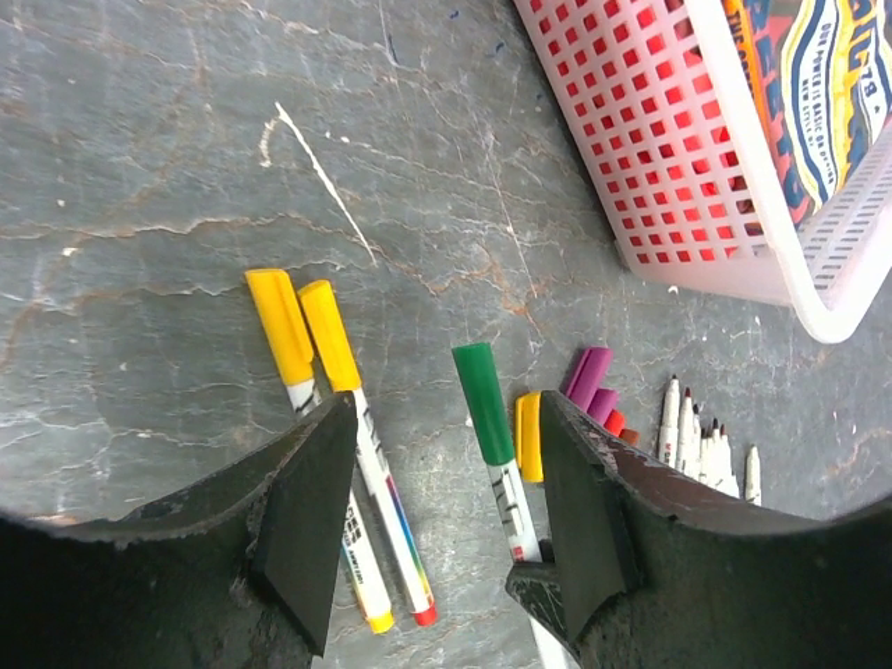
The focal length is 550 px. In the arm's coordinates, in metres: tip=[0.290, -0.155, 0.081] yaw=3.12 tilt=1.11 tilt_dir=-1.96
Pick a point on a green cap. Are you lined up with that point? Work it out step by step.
Green cap: at (475, 363)
Where the gripper would land if it went straight down: (336, 401)
Error right in the image ≈ 0.017 m
Error up in the image ≈ 0.012 m
Image right, in the arm's axes = (cos(yaw), sin(yaw)) = (cos(3.12), sin(3.12)) = (-1.000, 0.022)
Image up, in the arm's axes = (-sin(yaw), cos(yaw)) = (-0.022, -1.000)
Move = error right × image right + error up × image up = 0.017 × (-1.000, 0.022) + 0.012 × (-0.022, -1.000) = (-0.017, -0.012) m
Target = tip + move = (0.290, -0.155) + (-0.017, -0.012) = (0.273, -0.167) m
Distance to move = √((-0.017)² + (-0.012)²) = 0.021 m
Lined up (within 0.02 m)? 0.021 ≥ 0.02, so no
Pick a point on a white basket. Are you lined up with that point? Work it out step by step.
White basket: at (661, 117)
Where the gripper would land if it went straight down: (336, 401)
Error right in the image ≈ 0.111 m
Error up in the image ≈ 0.118 m
Image right, in the arm's axes = (cos(yaw), sin(yaw)) = (cos(3.12), sin(3.12)) = (-1.000, 0.022)
Image up, in the arm's axes = (-sin(yaw), cos(yaw)) = (-0.022, -1.000)
Move = error right × image right + error up × image up = 0.111 × (-1.000, 0.022) + 0.118 × (-0.022, -1.000) = (-0.114, -0.116) m
Target = tip + move = (0.290, -0.155) + (-0.114, -0.116) = (0.176, -0.271) m
Distance to move = √((-0.114)² + (-0.116)²) = 0.163 m
Lined up (within 0.02 m)? 0.163 ≥ 0.02, so no
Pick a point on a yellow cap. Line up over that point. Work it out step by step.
Yellow cap: at (271, 286)
Where the gripper would land if it went straight down: (336, 401)
Error right in the image ≈ -0.030 m
Error up in the image ≈ 0.039 m
Image right, in the arm's axes = (cos(yaw), sin(yaw)) = (cos(3.12), sin(3.12)) = (-1.000, 0.022)
Image up, in the arm's axes = (-sin(yaw), cos(yaw)) = (-0.022, -1.000)
Move = error right × image right + error up × image up = -0.030 × (-1.000, 0.022) + 0.039 × (-0.022, -1.000) = (0.029, -0.040) m
Target = tip + move = (0.290, -0.155) + (0.029, -0.040) = (0.319, -0.195) m
Distance to move = √(0.029² + (-0.040)²) = 0.049 m
Lined up already (within 0.02 m)? 0.049 ≥ 0.02, so no
